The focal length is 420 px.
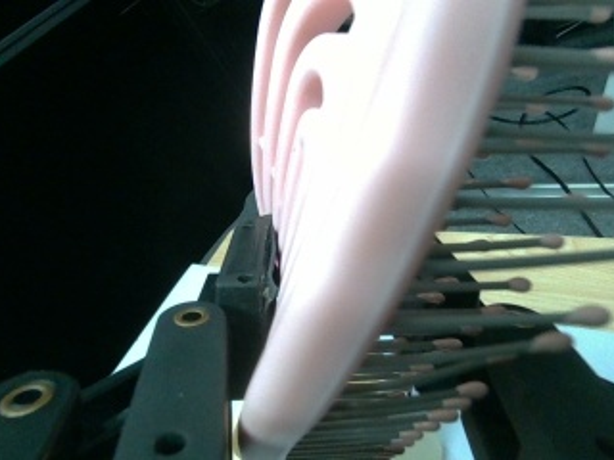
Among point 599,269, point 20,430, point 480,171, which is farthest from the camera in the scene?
point 480,171

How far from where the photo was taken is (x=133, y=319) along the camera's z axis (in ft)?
3.683

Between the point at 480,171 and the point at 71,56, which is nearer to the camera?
the point at 71,56

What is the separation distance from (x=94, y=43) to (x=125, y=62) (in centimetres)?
8.2

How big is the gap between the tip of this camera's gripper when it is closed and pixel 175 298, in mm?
471

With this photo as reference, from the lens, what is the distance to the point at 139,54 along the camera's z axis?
109.2 centimetres

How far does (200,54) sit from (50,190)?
0.590 meters

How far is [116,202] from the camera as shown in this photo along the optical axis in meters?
1.074

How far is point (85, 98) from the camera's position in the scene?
1.006m

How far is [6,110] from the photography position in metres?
0.893

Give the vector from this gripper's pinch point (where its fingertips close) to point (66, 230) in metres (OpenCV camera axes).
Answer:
(-0.592, -0.004, 0.876)

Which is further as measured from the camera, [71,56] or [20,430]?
[71,56]

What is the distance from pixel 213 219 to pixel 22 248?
54.7 cm

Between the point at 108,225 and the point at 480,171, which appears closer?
the point at 108,225

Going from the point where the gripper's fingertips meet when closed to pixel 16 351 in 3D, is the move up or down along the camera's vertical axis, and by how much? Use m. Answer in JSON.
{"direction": "down", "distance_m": 0.274}

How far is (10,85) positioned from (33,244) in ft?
1.187

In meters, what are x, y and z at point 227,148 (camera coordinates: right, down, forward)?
(-0.260, -0.266, 1.350)

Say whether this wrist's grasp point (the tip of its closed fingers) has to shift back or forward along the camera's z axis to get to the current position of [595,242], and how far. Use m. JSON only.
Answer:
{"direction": "forward", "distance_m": 0.234}

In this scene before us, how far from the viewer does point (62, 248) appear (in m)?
0.983

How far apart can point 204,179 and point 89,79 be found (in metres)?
0.417

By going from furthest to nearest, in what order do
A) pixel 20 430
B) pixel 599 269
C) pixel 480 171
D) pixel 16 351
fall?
pixel 480 171, pixel 16 351, pixel 599 269, pixel 20 430

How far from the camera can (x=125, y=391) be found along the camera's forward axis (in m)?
0.064

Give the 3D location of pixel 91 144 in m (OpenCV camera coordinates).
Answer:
(-0.544, -0.216, 1.022)

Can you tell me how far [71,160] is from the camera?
3.258 ft

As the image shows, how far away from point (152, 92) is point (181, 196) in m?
0.299

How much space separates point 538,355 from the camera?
0.065 m

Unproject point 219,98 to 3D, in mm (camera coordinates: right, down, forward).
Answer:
(-275, -413, 1295)
